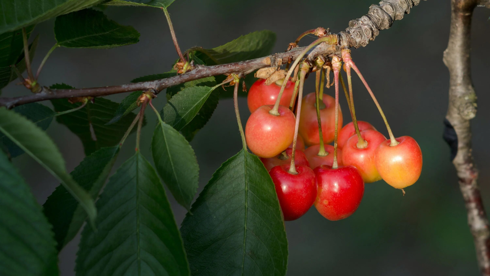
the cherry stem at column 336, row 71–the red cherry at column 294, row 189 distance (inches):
2.3
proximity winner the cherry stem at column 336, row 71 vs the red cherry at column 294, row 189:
red cherry
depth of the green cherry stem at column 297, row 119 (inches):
6.8
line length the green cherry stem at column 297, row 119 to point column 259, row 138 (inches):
0.7
